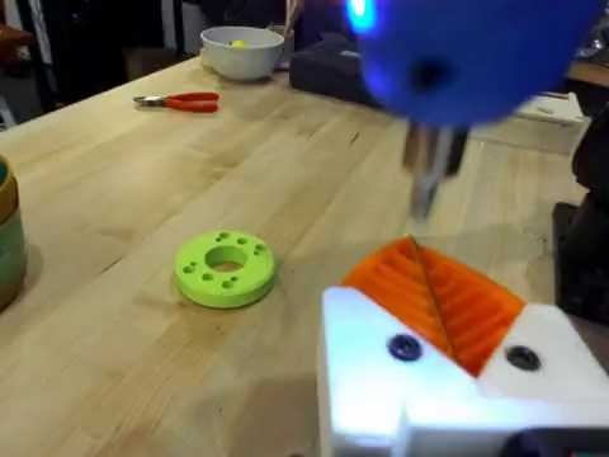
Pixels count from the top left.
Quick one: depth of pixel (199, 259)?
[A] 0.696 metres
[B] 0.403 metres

B

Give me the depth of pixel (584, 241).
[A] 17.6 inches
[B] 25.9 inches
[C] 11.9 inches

A

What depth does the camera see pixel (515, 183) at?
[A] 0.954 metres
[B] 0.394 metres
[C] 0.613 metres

C

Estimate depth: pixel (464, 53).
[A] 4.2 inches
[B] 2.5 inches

B

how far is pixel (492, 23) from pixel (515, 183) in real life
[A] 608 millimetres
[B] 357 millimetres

A

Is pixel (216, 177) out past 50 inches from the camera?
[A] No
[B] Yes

A

